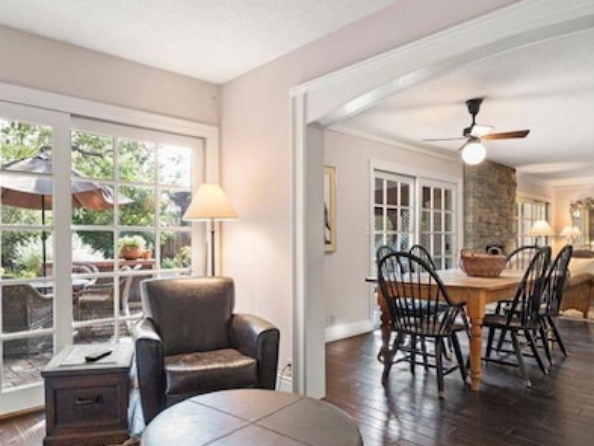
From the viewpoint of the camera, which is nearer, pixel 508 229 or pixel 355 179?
pixel 355 179

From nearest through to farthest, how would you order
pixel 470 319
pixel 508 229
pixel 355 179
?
pixel 470 319, pixel 355 179, pixel 508 229

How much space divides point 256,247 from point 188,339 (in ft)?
3.05

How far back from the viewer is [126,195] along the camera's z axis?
320cm

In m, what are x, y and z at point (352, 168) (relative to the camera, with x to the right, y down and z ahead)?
(0.62, -0.63, 5.16)

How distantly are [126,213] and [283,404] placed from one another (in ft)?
6.77

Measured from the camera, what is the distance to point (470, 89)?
13.3 feet

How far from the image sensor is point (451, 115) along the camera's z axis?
4829 millimetres

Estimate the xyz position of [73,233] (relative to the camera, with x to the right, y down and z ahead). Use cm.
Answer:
(-159, 7, 289)

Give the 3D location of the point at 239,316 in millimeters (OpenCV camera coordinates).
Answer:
(-402, 641, 2889)

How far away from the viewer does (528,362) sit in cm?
408

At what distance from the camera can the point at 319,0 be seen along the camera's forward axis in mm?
2541

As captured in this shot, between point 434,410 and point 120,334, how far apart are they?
2.29 m

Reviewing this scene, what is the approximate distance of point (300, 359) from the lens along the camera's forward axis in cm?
299

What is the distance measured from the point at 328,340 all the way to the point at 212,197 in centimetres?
245

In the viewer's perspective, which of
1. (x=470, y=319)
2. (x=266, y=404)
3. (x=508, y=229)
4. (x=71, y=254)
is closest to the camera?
(x=266, y=404)

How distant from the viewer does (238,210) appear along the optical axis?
3.52 m

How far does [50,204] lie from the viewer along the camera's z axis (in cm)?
276

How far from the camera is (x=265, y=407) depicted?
5.72 ft

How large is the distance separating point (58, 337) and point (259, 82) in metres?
2.39

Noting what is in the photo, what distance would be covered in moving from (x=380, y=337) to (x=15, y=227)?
3852 millimetres

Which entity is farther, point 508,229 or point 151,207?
point 508,229

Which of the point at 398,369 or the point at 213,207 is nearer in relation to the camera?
the point at 213,207
